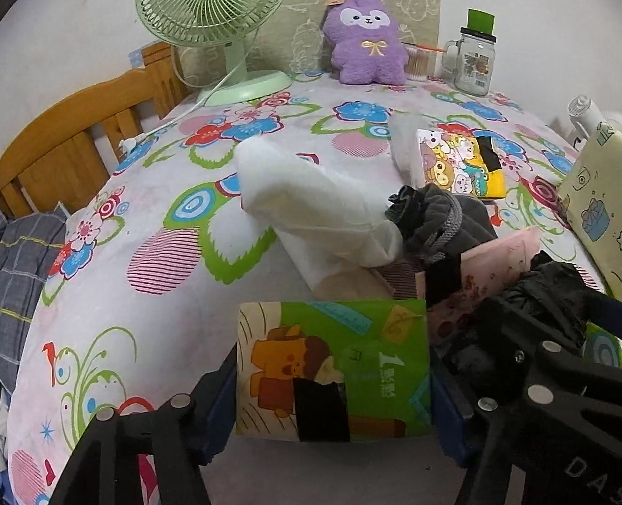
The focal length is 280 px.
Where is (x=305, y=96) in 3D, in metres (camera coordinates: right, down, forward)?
(-0.012, -0.235, 0.375)

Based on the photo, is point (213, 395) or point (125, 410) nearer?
point (213, 395)

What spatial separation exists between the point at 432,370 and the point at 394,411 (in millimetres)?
20

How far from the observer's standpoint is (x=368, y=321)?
95mm

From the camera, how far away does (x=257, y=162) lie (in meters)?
0.121

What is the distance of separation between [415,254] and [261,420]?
0.104 metres

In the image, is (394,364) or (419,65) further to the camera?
(419,65)

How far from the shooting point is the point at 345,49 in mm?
385

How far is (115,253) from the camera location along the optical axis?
17.9 cm

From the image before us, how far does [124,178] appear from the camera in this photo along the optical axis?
0.260 metres

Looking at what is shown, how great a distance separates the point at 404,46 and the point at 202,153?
0.458 metres

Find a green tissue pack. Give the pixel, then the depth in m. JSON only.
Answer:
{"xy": [333, 369], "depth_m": 0.088}

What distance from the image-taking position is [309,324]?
96mm

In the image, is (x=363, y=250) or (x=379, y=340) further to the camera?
(x=363, y=250)

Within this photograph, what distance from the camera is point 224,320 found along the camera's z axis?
0.137 m

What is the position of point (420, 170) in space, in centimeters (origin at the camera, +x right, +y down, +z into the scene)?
(7.2, -5.6, 17.2)

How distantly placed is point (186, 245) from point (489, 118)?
1.416 feet

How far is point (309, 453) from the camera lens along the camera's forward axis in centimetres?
9.2
